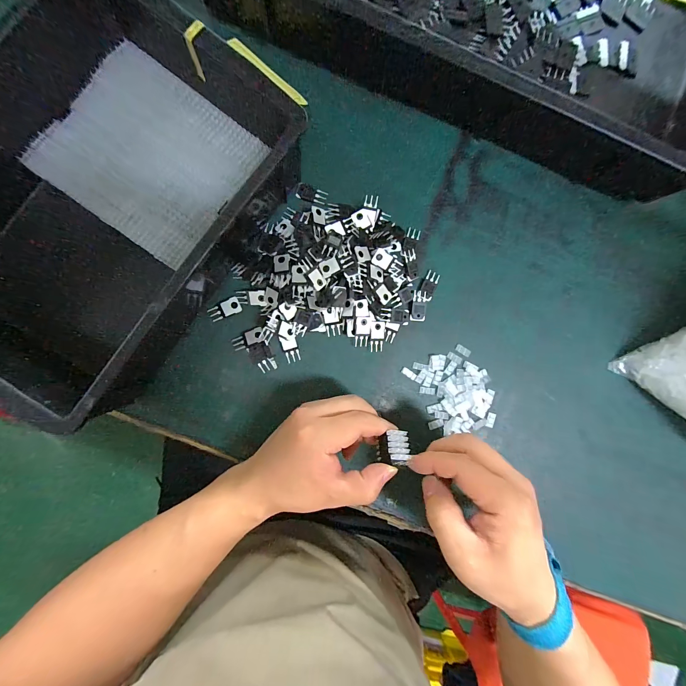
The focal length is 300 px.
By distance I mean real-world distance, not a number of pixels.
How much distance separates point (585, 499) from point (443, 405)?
0.897 metres

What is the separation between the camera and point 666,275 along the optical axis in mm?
347

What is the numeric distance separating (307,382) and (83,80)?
327mm

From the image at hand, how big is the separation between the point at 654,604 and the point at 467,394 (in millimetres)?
1003

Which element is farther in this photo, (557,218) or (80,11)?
(557,218)

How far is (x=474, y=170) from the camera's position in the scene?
32.7cm

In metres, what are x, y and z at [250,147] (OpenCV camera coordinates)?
(-0.084, -0.179, 0.273)

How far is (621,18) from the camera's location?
0.341 metres

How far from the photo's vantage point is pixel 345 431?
0.764 ft

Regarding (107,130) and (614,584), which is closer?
(107,130)

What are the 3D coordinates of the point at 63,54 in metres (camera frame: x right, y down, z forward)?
(-0.225, -0.232, 0.240)

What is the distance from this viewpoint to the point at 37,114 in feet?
0.800

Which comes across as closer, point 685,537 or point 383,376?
point 383,376

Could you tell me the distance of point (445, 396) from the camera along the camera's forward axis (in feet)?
1.027

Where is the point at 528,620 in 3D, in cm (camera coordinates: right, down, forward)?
(12.8, 19.2, 20.6)

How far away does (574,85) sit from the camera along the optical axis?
1.079ft

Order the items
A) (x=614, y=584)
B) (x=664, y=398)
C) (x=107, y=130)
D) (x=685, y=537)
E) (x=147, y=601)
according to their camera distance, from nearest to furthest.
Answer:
(x=147, y=601) < (x=107, y=130) < (x=664, y=398) < (x=685, y=537) < (x=614, y=584)

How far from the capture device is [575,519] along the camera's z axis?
884 millimetres

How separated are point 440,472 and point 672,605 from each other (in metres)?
1.034

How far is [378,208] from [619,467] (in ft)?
3.157

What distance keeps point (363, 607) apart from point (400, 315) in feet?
0.936

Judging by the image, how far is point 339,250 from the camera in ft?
0.924

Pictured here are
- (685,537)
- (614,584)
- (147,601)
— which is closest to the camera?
(147,601)
